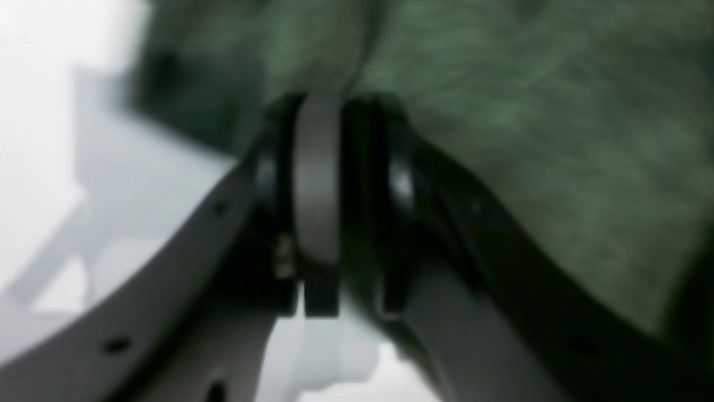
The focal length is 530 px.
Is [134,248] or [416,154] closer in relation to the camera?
[416,154]

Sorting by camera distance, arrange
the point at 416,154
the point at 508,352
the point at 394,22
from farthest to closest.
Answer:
the point at 394,22
the point at 416,154
the point at 508,352

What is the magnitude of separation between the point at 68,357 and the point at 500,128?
10.8 cm

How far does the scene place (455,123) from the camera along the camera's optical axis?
0.436 feet

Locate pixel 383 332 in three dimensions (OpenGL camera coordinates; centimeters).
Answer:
(0.8, -3.8, -15.6)

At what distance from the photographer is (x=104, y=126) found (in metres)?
0.132

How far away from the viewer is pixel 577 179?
0.457 ft

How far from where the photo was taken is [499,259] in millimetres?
72

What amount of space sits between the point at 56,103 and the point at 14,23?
0.020 meters

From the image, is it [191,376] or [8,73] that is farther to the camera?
[8,73]

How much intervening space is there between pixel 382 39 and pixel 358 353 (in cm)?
8.9

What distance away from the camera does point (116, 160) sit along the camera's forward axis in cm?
13.4

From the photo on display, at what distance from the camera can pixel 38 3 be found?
4.80 inches

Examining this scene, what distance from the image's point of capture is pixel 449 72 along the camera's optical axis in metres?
0.131

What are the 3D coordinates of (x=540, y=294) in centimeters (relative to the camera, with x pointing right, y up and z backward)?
(2.3, -1.2, -6.6)

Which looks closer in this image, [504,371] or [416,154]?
[504,371]

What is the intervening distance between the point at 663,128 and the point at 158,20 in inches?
5.30

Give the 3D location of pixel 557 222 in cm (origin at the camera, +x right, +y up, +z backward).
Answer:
(5.4, -0.6, -14.1)

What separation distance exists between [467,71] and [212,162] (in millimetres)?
69

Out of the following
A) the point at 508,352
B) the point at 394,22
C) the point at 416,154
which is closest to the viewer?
the point at 508,352

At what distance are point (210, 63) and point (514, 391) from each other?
0.320 ft

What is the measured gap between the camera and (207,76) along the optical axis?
0.410ft

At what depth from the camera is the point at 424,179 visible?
0.088m
